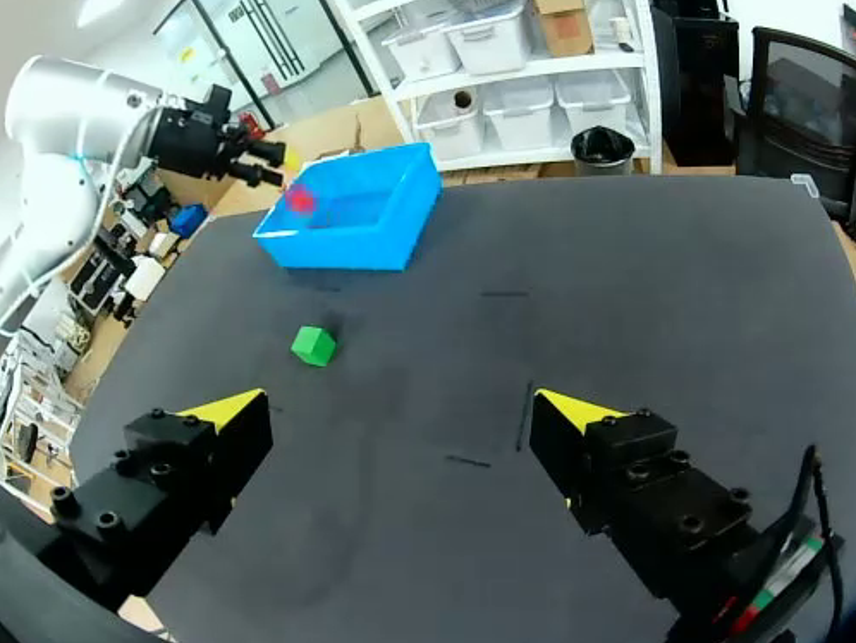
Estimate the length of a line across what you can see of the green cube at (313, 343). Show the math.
Real span ≈ 4.5 cm
Opposite edges: (295, 335), (334, 354)
Span in pixels = sqrt((334 - 295)^2 + (354 - 335)^2) = 43 px
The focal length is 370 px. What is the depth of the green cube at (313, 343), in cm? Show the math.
Distance from the camera = focal length * real span / span in pixels = 370 * 4.5 / 43 = 38.7 cm
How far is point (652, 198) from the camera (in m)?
0.341
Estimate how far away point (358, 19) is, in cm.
122.7
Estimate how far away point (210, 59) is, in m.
3.392
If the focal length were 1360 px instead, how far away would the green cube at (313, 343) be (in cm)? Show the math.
Distance from the camera = focal length * real span / span in pixels = 1360 * 4.5 / 43 = 142.3 cm
